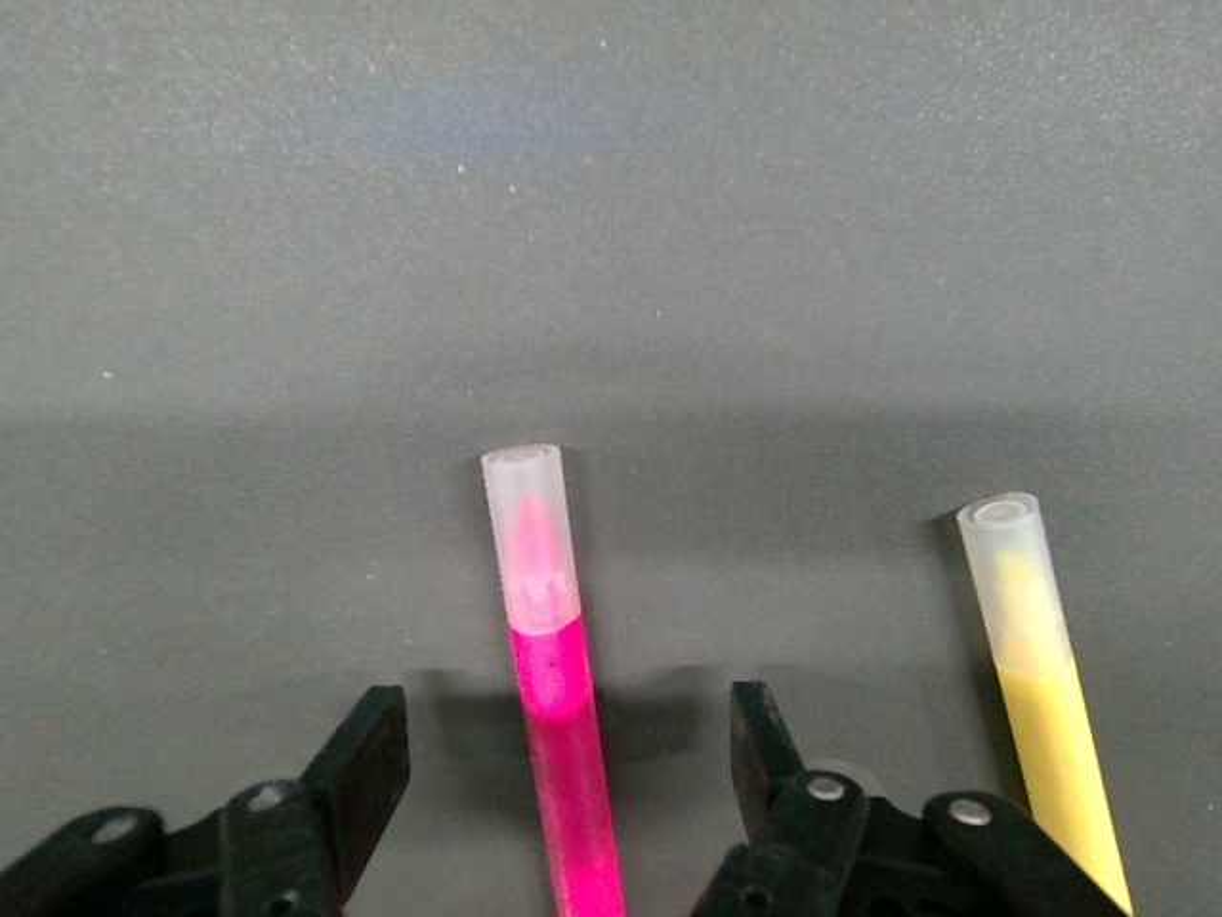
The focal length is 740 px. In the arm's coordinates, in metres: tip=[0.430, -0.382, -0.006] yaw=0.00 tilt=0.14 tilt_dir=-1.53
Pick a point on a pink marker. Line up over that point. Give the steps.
Pink marker: at (550, 688)
Going straight down, the gripper lands at: (570, 746)
Gap right in the image ~ -0.003 m
Gap up in the image ~ 0.020 m
Image right, in the arm's axes = (cos(yaw), sin(yaw)) = (cos(0.00), sin(0.00)) = (1.000, 0.000)
Image up, in the arm's axes = (-sin(yaw), cos(yaw)) = (0.000, 1.000)
Move = gap right * image right + gap up * image up = -0.003 * (1.000, 0.000) + 0.020 * (0.000, 1.000) = (-0.003, 0.020) m
Goal = tip + move = (0.430, -0.382) + (-0.003, 0.020) = (0.427, -0.362) m
Length of the move = sqrt((-0.003)**2 + 0.020**2) = 0.02022 m
Lined up before moving (within 0.02 m)? 0.02022 >= 0.02, so no
